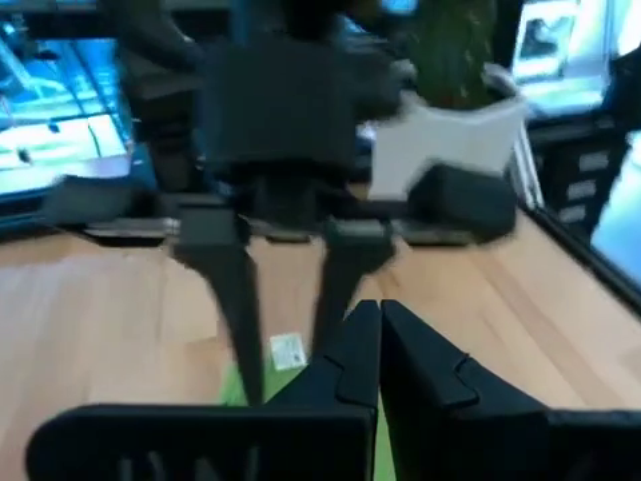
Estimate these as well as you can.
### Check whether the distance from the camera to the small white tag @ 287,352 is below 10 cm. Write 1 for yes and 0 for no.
0

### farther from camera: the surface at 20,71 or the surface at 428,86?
the surface at 20,71

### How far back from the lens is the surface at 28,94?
239.7 cm

